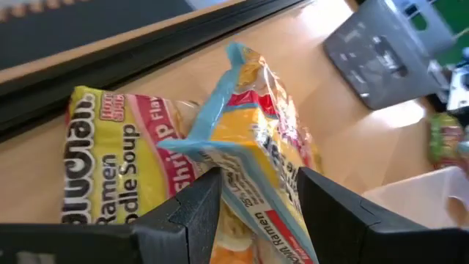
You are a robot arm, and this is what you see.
Give me the in-plane correction for aiming the gripper at the blue-orange noodle packet at (253, 139). 0.3 centimeters to the left and 1.9 centimeters up should do it.
